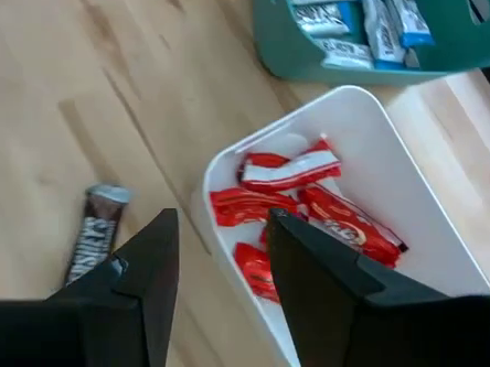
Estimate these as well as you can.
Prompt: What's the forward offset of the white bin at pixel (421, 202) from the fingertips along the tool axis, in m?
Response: 0.123 m

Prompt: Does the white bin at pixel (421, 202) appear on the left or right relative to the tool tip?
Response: Right

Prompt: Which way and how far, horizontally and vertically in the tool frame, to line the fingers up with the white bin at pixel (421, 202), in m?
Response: 0.141 m right / 0.053 m down

